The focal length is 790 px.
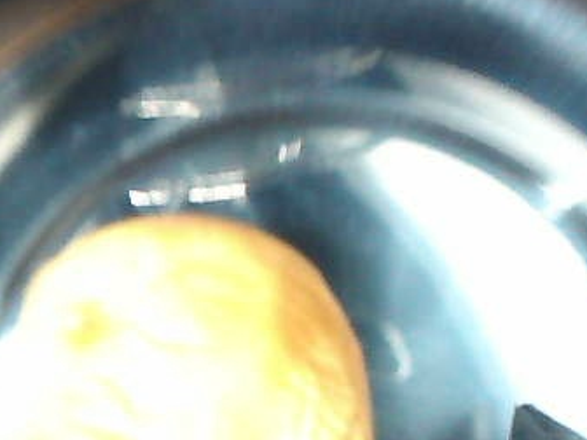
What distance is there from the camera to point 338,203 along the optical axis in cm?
15.8

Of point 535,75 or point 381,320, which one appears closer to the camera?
point 535,75

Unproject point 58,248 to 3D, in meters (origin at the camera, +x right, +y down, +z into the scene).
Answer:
(-0.045, 0.005, 0.148)

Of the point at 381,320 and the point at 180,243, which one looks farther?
the point at 381,320

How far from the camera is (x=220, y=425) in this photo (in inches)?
3.41

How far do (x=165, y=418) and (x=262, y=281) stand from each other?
0.066ft

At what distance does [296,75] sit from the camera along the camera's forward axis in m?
0.146

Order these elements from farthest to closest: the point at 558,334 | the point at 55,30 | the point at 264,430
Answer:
the point at 558,334, the point at 55,30, the point at 264,430

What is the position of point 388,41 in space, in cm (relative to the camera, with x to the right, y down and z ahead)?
(1.6, -3.1, 13.9)

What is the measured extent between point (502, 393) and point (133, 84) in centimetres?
9.2

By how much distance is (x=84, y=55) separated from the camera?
13.3 cm

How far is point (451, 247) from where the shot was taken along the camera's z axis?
0.157 m

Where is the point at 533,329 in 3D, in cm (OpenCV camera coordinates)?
(4.6, 2.1, 15.4)

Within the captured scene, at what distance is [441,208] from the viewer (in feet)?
0.510

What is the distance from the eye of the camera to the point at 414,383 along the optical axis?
0.159 metres

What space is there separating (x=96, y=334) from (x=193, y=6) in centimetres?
6.5

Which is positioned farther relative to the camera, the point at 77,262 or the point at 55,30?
the point at 55,30

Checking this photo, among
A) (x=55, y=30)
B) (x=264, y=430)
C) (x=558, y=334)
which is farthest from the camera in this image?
(x=558, y=334)

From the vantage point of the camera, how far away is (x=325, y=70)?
0.145 meters

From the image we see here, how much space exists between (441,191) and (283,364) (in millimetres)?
74

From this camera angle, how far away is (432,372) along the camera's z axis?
159 millimetres

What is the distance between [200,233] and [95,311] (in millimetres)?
17

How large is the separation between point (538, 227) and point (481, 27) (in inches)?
1.60
